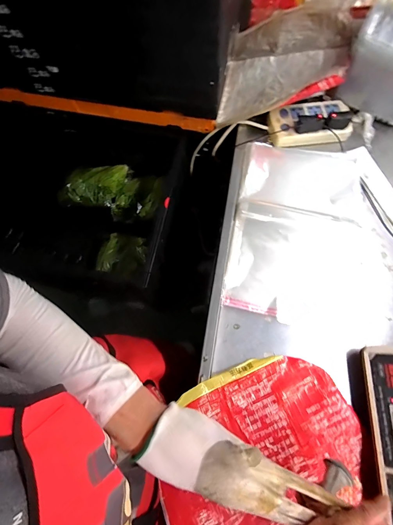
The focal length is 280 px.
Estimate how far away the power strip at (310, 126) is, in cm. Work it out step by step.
Endpoints: (267, 130), (352, 122)
True size ≈ 19.9 cm
Size in the image = √((352 − 267)² + (130 − 122)²) = 85 px
Distance = focal length × true size ÷ size in the image = 280 × 19.9 ÷ 85 = 65.6 cm
